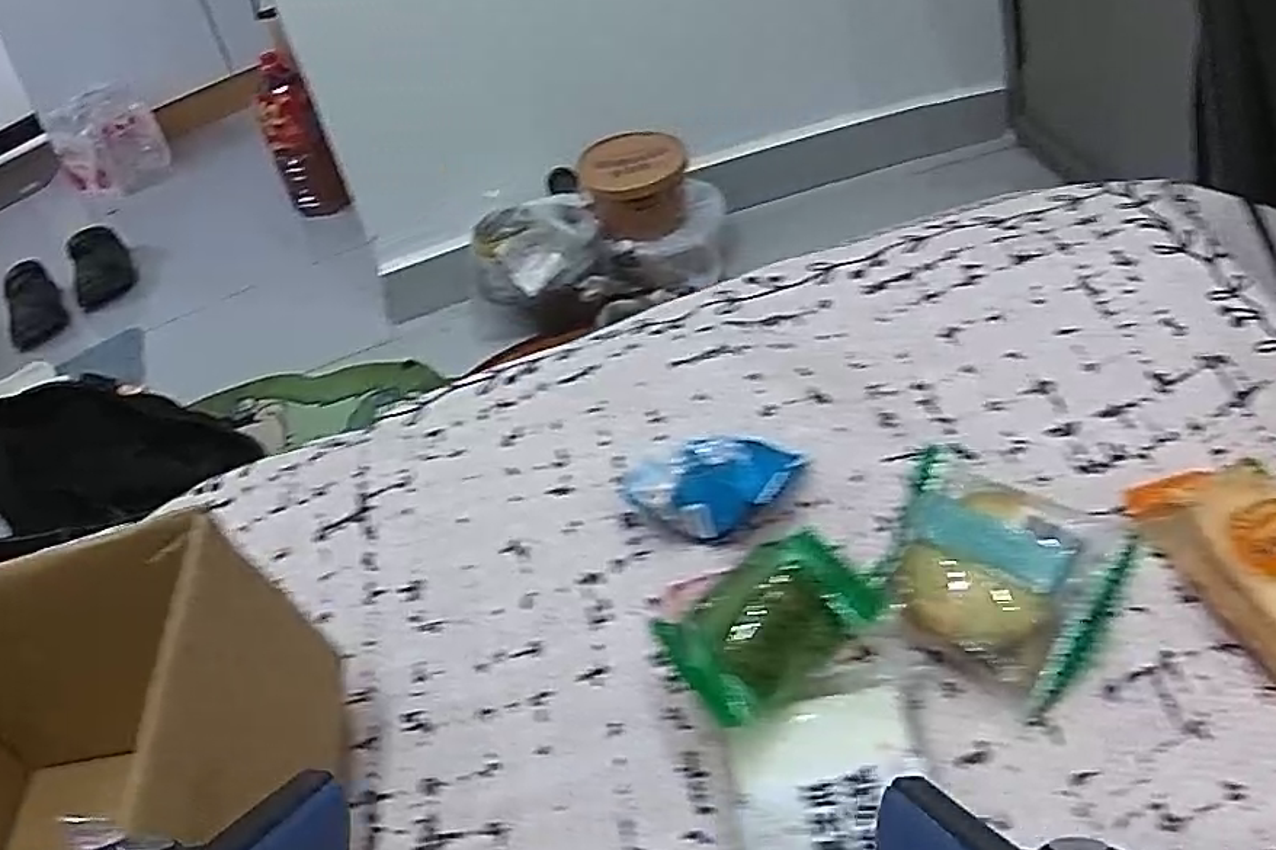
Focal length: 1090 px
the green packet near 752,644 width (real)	0.036 m
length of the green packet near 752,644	0.055 m
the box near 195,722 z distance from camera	0.262 m
